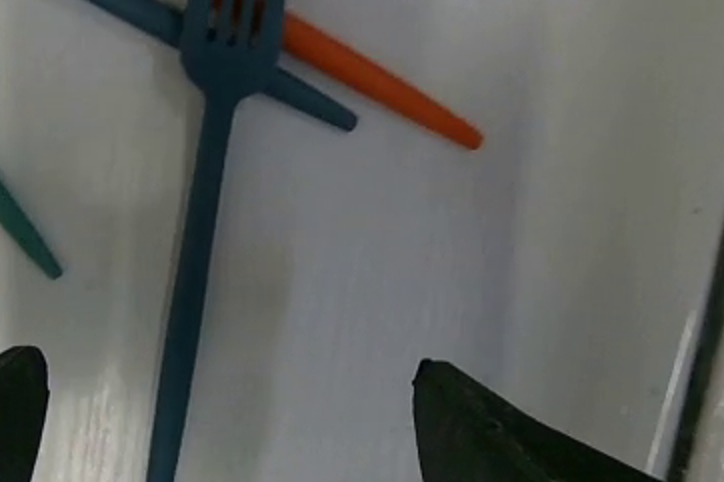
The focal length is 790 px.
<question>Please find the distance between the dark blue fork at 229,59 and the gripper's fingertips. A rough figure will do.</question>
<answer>0.08 m.</answer>
